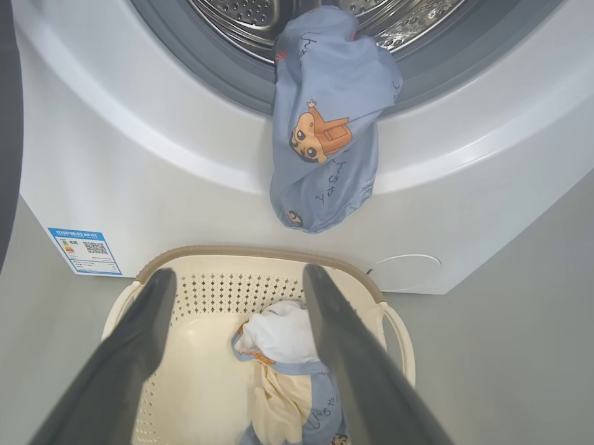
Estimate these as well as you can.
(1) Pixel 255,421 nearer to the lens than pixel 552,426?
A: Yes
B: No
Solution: A
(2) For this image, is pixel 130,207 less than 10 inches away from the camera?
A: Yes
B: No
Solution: B
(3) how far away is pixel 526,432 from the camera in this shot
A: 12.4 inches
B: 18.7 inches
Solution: B
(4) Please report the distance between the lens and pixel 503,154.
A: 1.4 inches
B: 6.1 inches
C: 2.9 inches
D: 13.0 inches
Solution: D
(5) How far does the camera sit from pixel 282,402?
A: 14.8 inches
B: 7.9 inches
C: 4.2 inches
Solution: A
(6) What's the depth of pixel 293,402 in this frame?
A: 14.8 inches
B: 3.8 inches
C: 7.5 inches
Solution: A
